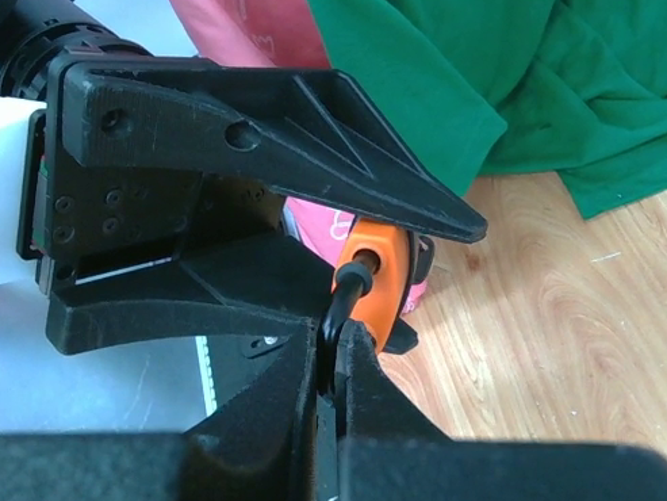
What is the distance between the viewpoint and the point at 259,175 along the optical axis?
167 mm

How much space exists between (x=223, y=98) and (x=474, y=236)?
8.6cm

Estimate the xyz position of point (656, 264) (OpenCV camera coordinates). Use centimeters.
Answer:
(24.6, 1.1, 42.9)

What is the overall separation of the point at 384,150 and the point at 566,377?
0.30 m

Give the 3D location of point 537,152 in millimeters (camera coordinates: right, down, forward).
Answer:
(174, -83, 488)

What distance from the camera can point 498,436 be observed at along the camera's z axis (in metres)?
0.43

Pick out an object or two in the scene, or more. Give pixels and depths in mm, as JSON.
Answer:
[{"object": "shackle", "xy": [342, 309], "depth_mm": 146}]

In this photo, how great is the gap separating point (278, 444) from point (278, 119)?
132 mm

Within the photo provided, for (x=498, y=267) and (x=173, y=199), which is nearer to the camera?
(x=173, y=199)

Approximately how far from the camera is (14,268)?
0.18 m

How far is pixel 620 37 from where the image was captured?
0.47 m

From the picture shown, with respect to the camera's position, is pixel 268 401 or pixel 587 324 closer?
pixel 268 401

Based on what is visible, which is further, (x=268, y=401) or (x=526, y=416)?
(x=526, y=416)

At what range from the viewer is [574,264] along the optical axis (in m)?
0.45

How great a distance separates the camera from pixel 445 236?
0.18m

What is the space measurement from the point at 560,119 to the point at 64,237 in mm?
416

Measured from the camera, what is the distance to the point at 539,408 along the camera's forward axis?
425mm

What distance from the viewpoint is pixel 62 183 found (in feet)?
0.53
